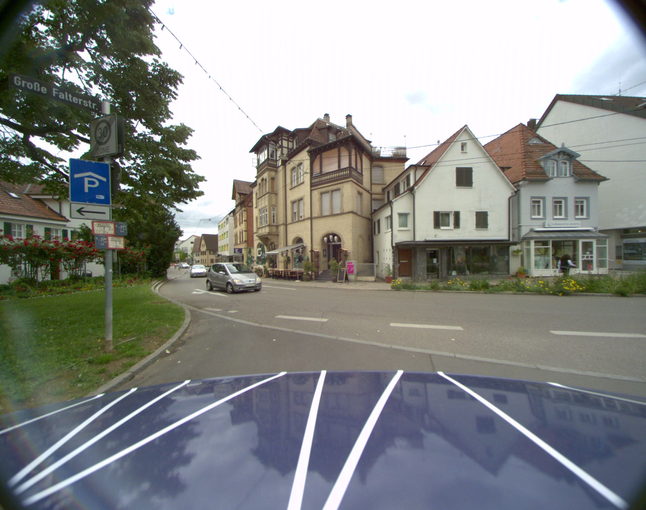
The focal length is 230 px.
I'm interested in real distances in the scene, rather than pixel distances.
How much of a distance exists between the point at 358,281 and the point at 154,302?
12.2m

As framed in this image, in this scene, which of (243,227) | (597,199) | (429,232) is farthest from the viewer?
(243,227)

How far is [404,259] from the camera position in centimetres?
1547

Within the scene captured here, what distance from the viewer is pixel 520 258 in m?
15.3

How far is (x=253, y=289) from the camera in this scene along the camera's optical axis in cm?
1155

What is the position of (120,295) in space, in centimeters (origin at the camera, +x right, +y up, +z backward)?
(-897, -167, -998)

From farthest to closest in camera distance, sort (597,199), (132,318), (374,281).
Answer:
(597,199) > (374,281) > (132,318)

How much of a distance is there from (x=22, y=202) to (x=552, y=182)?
133 feet

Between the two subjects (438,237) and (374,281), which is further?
(374,281)

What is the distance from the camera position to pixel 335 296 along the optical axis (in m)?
10.5

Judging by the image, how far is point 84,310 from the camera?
21.9 feet

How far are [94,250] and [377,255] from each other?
19.2m

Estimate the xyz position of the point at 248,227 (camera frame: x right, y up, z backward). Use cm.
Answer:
(-1215, 482, -3627)

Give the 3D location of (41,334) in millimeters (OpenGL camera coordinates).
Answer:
(-5642, -1539, -4524)

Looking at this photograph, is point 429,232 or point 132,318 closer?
point 132,318

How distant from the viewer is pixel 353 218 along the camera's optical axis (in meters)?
17.5

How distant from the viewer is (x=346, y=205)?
17.3 m

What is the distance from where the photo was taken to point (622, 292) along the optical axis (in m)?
8.83

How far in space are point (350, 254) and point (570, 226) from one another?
14.8m

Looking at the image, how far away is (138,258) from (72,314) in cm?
1273

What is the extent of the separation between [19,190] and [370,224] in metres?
30.6

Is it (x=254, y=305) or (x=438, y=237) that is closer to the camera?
(x=254, y=305)

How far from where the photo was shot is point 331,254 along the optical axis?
19.2 m
